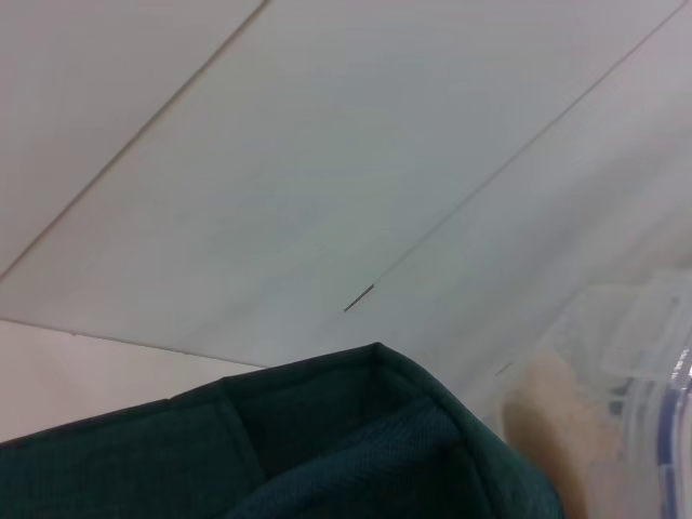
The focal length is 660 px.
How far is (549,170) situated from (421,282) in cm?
19.7

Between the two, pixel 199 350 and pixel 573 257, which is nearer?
pixel 199 350

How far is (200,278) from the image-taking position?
20.88 inches

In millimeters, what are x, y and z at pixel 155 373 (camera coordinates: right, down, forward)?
(-151, 91, 545)

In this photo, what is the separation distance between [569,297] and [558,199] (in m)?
0.472

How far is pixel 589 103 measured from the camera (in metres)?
0.689

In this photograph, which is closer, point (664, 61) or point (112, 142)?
point (112, 142)

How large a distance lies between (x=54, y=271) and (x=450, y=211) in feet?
1.323

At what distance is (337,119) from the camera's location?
47.8 cm

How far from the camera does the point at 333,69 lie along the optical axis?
17.25 inches

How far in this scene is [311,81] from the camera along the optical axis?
17.12 inches

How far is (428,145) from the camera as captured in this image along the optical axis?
0.572m

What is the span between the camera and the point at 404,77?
1.592 feet

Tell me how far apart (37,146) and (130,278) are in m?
0.145

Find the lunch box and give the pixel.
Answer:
[638,411]

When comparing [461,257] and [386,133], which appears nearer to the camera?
[386,133]

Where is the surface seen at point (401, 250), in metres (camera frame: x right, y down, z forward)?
(0.066, -0.013, 0.698)

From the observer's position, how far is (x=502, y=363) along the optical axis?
1357 mm
